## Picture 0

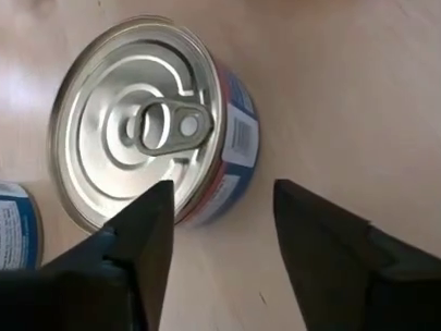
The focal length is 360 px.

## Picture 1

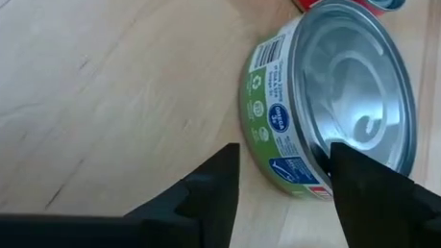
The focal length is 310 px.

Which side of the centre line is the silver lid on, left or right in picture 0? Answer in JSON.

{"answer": "left"}

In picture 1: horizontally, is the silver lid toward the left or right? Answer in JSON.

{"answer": "right"}

